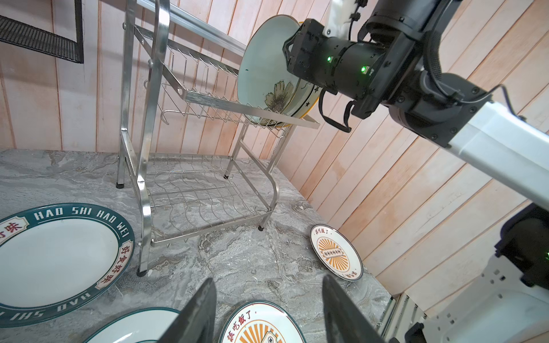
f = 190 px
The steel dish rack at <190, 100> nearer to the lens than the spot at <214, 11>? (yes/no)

yes

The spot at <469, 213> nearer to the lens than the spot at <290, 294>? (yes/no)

no

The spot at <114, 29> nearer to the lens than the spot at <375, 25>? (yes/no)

no

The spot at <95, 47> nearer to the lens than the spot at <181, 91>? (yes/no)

no

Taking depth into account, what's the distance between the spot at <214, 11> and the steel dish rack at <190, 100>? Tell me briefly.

Approximately 0.439 meters.

